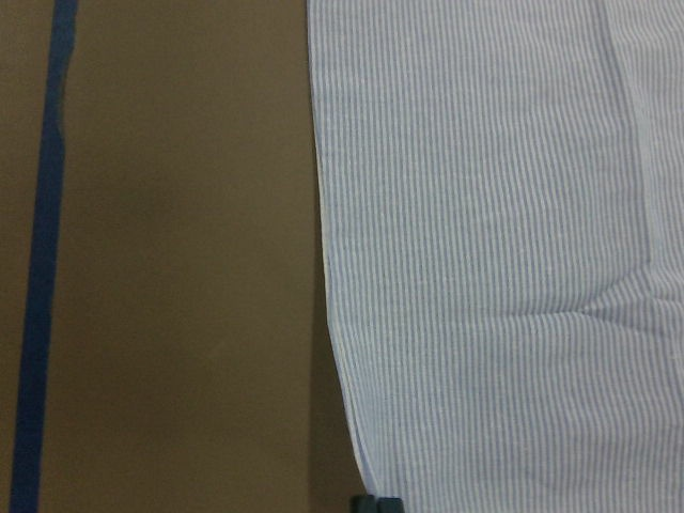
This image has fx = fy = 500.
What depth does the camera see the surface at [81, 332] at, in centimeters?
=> 18.9cm
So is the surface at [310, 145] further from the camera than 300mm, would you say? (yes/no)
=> no
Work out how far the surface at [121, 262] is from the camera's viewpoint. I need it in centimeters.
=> 19.4cm
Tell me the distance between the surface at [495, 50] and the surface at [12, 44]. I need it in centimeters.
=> 20.8cm
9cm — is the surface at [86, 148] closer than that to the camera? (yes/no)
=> no
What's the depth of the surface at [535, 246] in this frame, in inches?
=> 8.0in
